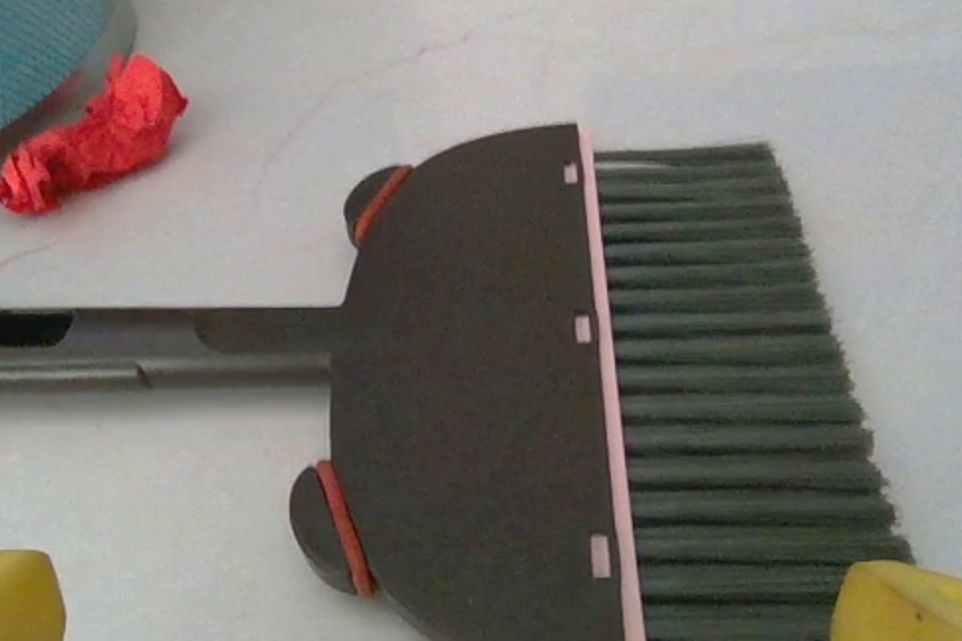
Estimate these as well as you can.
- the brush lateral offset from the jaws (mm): 31 right
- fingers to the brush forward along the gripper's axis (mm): 56
